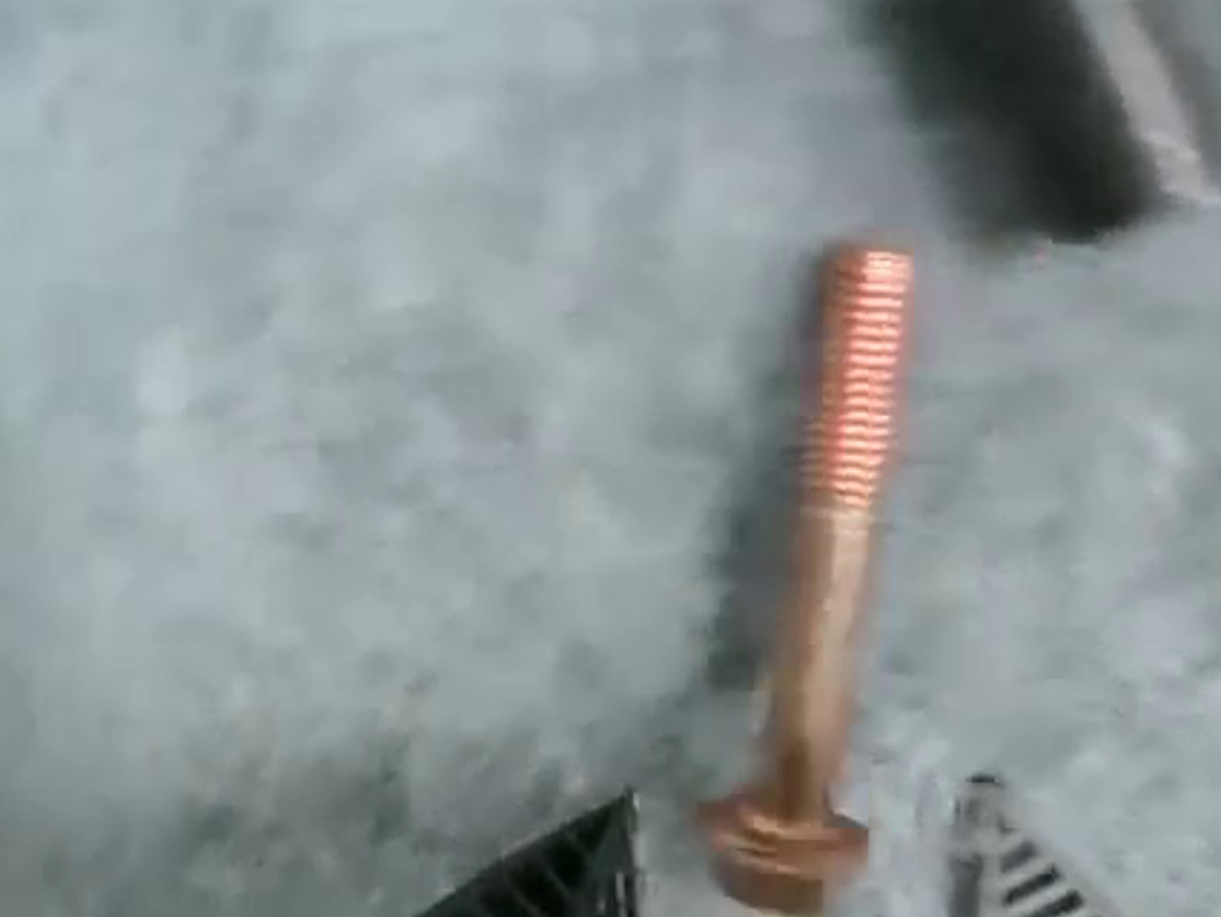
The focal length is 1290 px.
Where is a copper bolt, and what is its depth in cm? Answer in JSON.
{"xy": [829, 531], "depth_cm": 14.9}
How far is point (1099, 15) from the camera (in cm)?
12.4
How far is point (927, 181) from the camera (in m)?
0.140
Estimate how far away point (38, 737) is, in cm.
17.7
